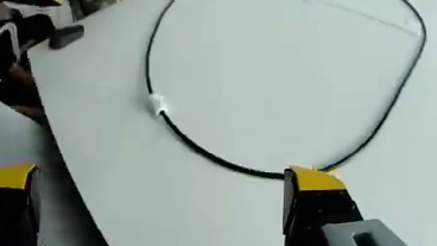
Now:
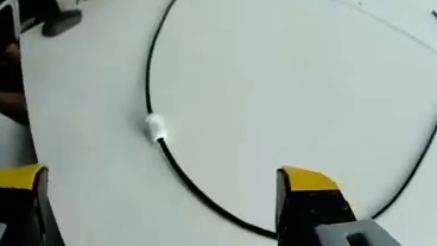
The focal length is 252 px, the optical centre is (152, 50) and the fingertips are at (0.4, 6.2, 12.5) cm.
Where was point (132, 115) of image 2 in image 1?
[137, 101]
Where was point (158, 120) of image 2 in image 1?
[158, 98]
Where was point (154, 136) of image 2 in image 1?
[157, 110]
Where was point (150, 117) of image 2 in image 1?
[151, 96]
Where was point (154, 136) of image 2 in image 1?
[157, 110]
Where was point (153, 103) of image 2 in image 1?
[154, 88]
